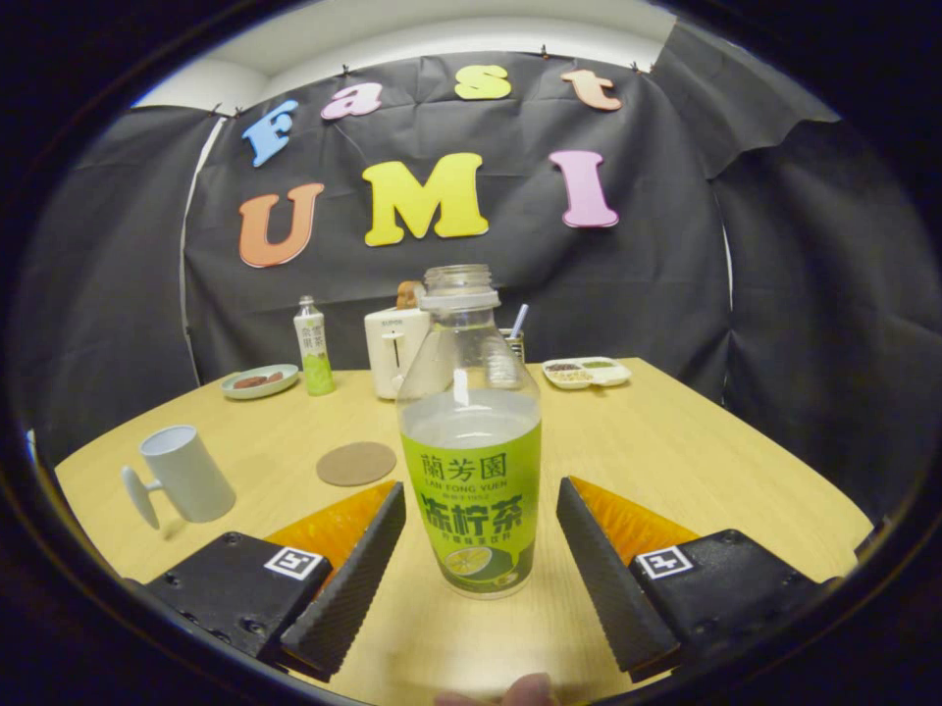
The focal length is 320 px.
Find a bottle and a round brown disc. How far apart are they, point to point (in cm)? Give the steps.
Bottle: pixel (469, 410), depth ≈ 12.1 cm
Round brown disc: pixel (355, 464), depth ≈ 32.5 cm
Gap across the image ≈ 18.4 cm
Depth gap = 32.5 − 12.1 = 20.4 cm
Straight-line distance = √(gap across the image² + depth gap²) = √(18.4² + 20.4²) = 27.5 cm
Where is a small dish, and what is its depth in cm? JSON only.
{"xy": [574, 374], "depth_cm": 57.5}
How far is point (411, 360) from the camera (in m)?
0.523
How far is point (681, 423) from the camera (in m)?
0.365
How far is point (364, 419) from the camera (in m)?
0.458
